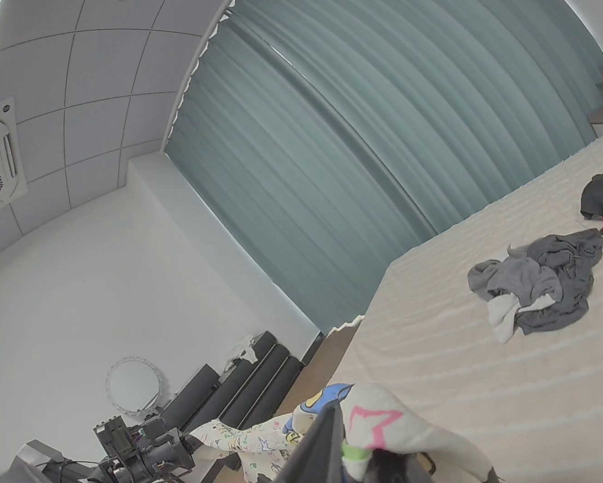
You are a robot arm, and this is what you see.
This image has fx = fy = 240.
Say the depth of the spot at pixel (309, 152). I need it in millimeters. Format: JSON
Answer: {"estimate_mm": 1772}
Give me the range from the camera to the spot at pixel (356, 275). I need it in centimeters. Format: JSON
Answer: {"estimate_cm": 199.2}
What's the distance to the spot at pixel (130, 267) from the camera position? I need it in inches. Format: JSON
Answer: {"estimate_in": 84.2}
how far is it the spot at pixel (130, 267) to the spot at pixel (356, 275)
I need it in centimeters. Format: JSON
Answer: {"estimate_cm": 220.8}
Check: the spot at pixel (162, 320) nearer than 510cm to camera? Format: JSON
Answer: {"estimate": true}
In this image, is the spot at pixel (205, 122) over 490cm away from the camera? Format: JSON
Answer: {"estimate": false}
